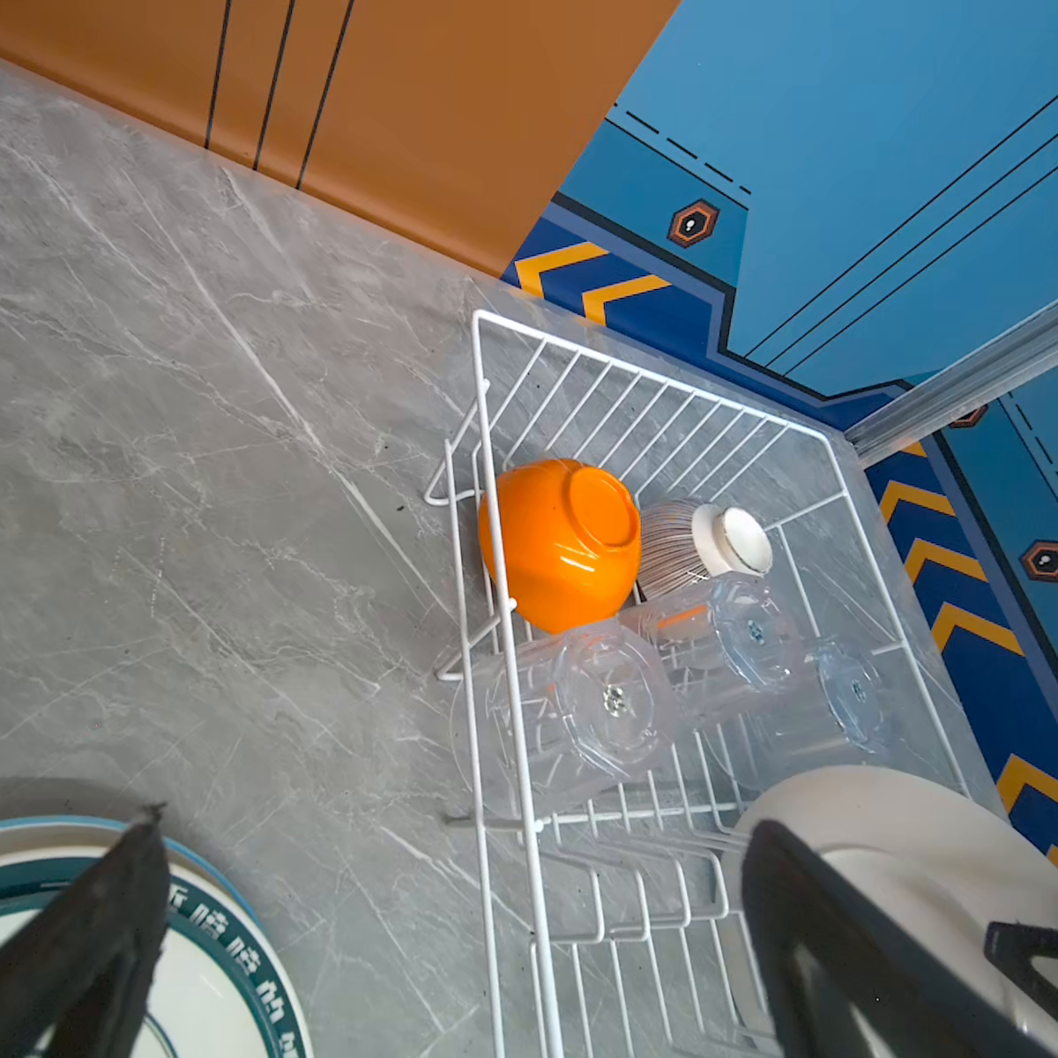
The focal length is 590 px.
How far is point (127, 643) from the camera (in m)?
0.28
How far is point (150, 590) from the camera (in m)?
0.30
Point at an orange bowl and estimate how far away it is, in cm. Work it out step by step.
Pixel: (566, 509)
Opposite edges: (504, 552), (639, 535)
Apparent size = √((639 − 504)² + (552 − 535)²) = 136 px
Real size ≈ 8.5 cm
Depth = focal length × real size ÷ apparent size = 590 × 8.5 ÷ 136 = 36.9 cm
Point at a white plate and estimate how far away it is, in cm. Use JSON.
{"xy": [942, 865], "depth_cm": 29.9}
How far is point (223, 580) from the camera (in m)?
0.32
